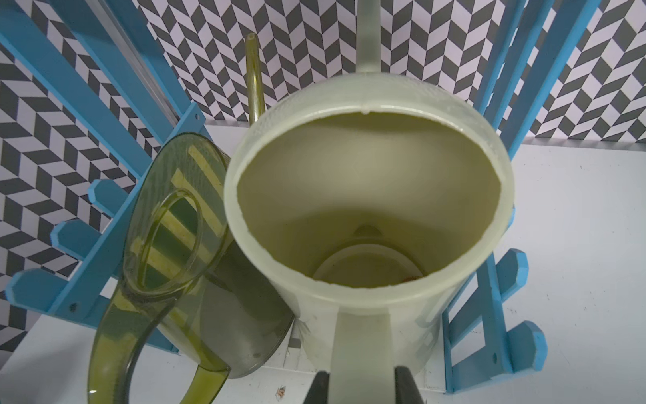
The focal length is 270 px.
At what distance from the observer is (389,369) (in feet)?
0.24

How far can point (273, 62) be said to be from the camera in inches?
17.09

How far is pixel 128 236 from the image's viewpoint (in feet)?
0.69

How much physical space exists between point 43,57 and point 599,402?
0.50m

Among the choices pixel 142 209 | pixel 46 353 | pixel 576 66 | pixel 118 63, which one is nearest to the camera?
pixel 142 209

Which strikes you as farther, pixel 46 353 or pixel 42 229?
pixel 42 229

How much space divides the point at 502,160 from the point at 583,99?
44.0cm

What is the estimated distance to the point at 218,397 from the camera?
0.26 metres

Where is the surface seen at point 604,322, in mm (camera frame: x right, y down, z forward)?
(298, 119, 262)

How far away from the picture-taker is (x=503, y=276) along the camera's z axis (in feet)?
0.53

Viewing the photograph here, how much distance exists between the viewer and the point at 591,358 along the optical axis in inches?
9.65

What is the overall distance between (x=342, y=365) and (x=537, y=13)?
0.19 meters

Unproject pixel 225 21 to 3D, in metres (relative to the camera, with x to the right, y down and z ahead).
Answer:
(-0.136, -0.235, 0.403)

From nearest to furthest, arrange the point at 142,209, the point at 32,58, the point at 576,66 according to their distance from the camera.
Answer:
the point at 32,58
the point at 142,209
the point at 576,66

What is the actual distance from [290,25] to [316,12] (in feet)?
0.14

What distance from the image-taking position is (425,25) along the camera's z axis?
1.154 feet

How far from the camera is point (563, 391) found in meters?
0.23

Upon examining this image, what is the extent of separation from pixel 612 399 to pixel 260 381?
335 mm

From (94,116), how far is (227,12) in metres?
0.27

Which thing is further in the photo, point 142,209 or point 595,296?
point 595,296

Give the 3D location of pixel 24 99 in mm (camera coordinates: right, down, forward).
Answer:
(-387, -123, 379)

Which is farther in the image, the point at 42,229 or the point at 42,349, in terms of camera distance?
the point at 42,229

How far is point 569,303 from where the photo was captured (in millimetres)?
277
